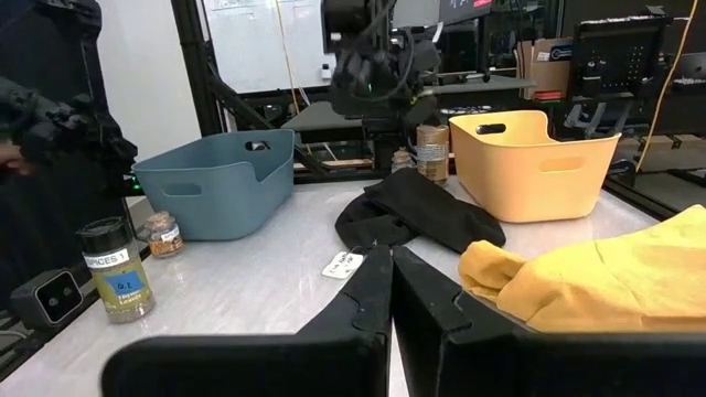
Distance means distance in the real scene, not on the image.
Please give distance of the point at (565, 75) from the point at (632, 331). 99.0 inches.
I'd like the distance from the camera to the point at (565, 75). 90.8 inches.
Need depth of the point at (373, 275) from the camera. 3.3 inches.
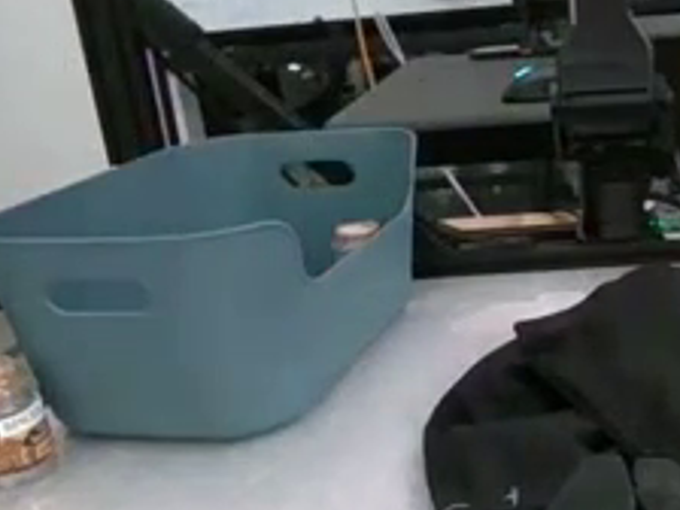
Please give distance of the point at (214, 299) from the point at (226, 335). 0.9 inches.
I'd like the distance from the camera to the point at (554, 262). 29.5 inches.
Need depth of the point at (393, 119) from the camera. 48.9 inches.
